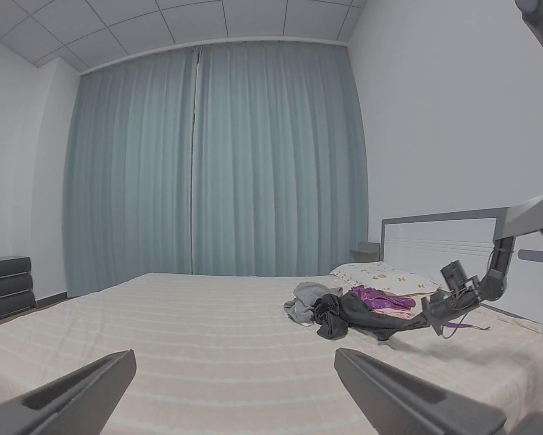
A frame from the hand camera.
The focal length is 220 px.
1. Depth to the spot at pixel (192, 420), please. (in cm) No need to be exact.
26
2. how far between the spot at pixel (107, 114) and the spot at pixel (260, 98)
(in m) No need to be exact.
1.71
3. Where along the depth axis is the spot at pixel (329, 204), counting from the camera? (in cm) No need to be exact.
206
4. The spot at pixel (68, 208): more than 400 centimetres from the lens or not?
No
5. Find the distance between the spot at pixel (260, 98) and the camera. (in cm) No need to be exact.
208
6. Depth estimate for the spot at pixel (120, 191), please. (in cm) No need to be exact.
190
